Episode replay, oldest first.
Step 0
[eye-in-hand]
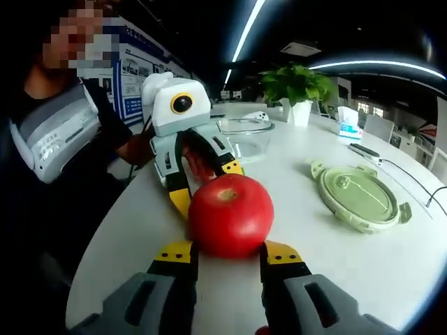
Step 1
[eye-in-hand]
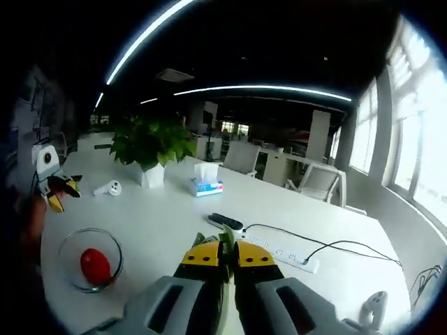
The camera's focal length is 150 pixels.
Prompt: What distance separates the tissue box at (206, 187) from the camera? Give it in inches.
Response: ~24.7 inches

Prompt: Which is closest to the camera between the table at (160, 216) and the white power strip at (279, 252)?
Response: The white power strip

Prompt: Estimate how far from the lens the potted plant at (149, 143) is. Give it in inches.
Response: ~19.6 inches

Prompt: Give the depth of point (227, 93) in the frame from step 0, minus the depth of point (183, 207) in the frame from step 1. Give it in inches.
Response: 201.8 inches

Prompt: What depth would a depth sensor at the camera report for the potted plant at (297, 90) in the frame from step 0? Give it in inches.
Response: ~20.7 inches

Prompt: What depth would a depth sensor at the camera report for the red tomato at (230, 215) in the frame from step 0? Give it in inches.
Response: ~3.6 inches

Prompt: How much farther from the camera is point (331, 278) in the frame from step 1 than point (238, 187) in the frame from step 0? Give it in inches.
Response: 5.4 inches

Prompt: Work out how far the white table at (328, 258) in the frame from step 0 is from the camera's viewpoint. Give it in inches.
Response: ~3.8 inches

